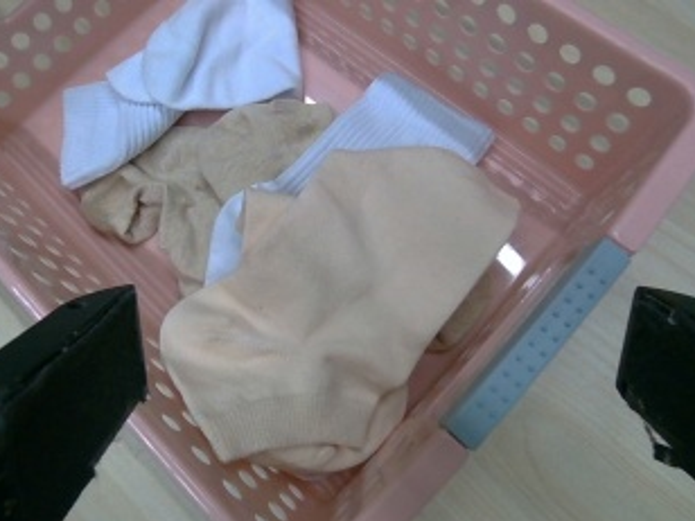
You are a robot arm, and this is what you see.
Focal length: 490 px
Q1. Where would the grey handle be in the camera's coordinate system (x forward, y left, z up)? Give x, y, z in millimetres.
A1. (146, -61, -21)

